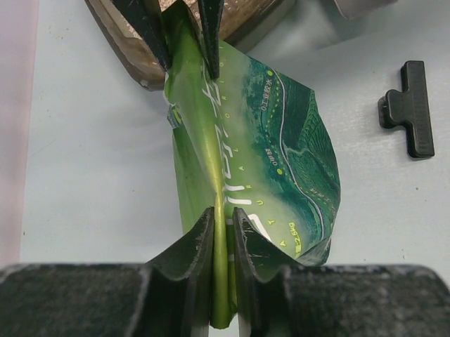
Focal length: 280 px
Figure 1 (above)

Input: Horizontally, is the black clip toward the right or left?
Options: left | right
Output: right
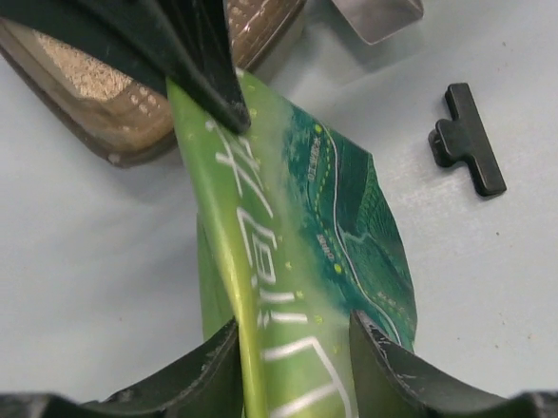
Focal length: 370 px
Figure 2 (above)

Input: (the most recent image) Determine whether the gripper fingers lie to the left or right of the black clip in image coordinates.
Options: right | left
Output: left
